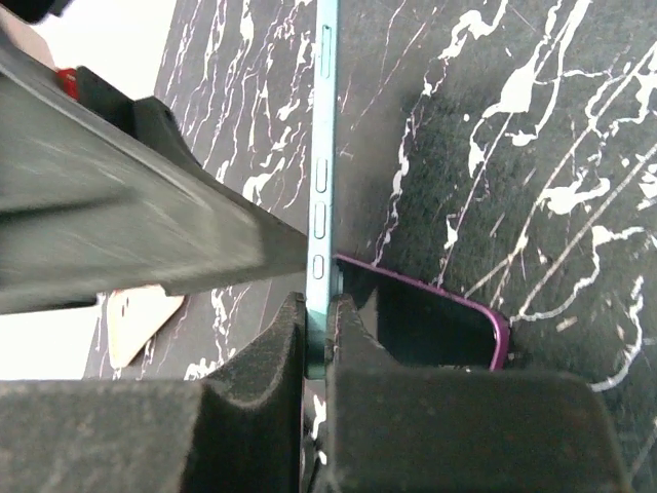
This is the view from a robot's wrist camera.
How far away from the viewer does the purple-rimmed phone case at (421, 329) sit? 18.2 cm
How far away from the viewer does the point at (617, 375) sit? 13.5 cm
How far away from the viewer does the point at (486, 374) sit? 3.4 cm
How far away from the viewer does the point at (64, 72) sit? 17.8 cm
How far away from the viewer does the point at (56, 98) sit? 10.8 cm
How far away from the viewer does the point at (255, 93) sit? 32.3 cm
